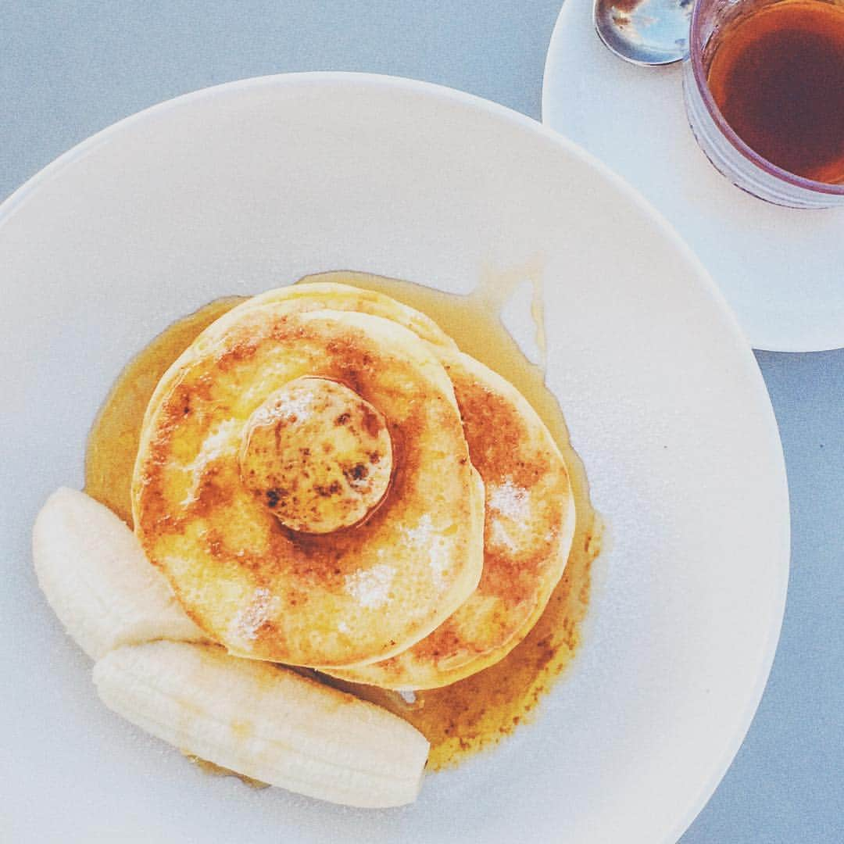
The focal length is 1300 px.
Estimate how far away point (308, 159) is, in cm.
41.9
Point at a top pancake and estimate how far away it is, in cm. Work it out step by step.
Position in the image: (244, 528)
Edges: (264, 295), (352, 663)
Size in the image = √((352 - 264)² + (663 - 295)²) = 378 px
Real size ≈ 11.0 cm
Distance = focal length · real size / size in the image = 1300 · 11.0 / 378 = 37.8 cm
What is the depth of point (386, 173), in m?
0.423
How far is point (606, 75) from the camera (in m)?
0.423
